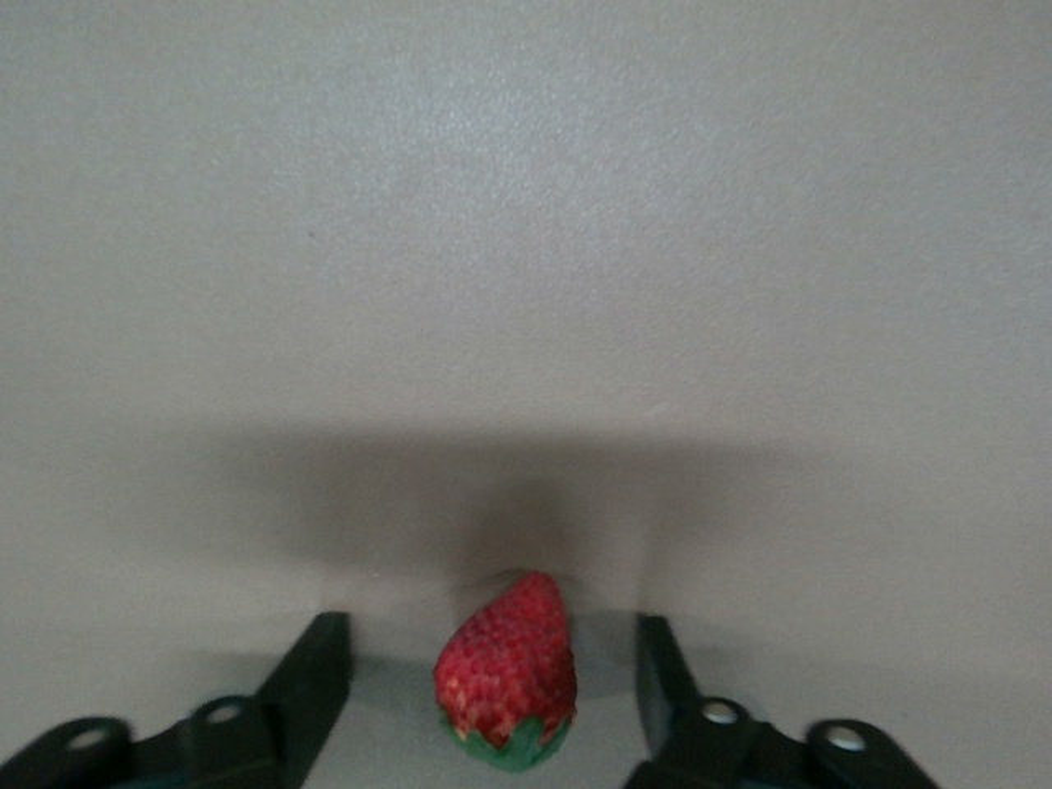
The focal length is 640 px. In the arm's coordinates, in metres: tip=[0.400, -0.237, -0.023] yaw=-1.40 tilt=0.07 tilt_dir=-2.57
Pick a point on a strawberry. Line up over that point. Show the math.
Strawberry: at (505, 681)
Spot straight below the gripper: (491, 642)
Offset right in the image ≈ 0.004 m
Offset up in the image ≈ 0.012 m (measured in the arm's xy plane; from this camera angle, the point appears below the landing spot)
Image right, in the arm's axes = (cos(yaw), sin(yaw)) = (cos(-1.40), sin(-1.40)) = (0.170, -0.985)
Image up, in the arm's axes = (-sin(yaw), cos(yaw)) = (0.985, 0.170)
Move = offset right · image right + offset up · image up = 0.004 · (0.170, -0.985) + 0.012 · (0.985, 0.170) = (0.013, -0.002) m
Target = tip + move = (0.400, -0.237) + (0.013, -0.002) = (0.413, -0.239) m
Length of the move = √(0.013² + (-0.002)²) = 0.013 m
Already lined up (within 0.02 m)? 0.013 < 0.02, so yes
